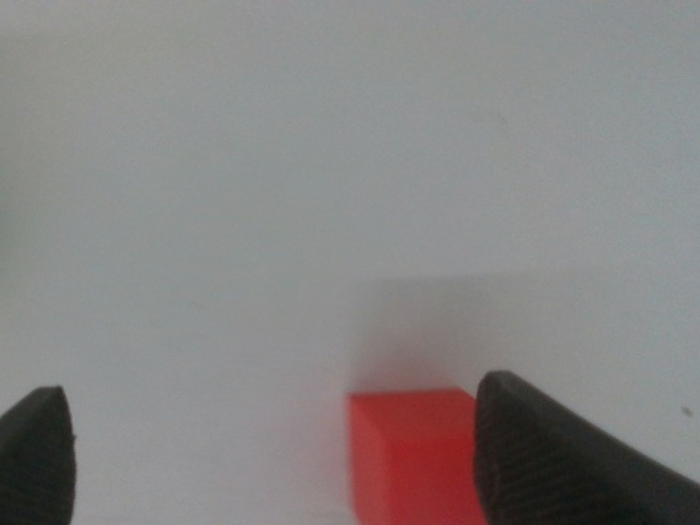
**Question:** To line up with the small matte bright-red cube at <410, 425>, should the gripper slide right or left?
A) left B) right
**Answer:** B

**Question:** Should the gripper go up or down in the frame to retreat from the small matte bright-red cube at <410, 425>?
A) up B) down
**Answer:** A

